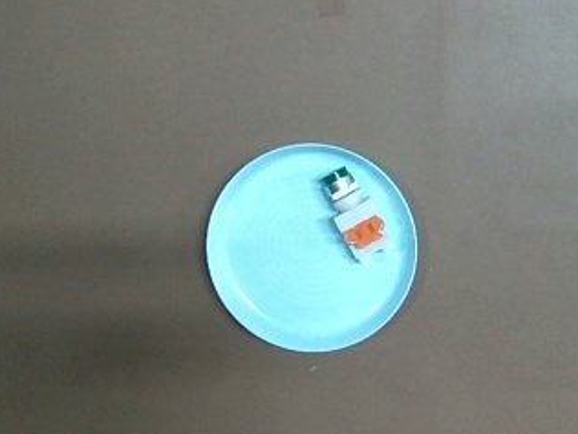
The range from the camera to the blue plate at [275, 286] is 25.0 inches.
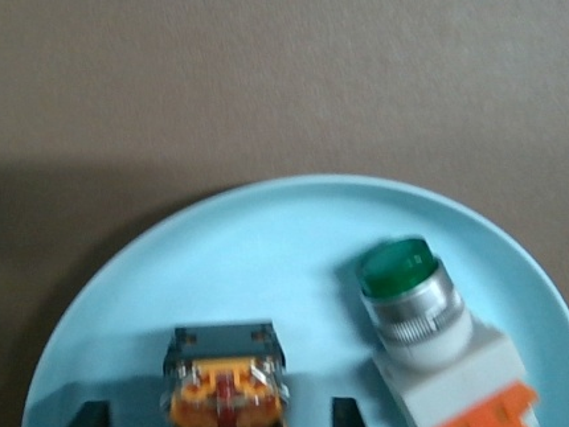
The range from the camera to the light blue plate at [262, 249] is 6.2 inches.
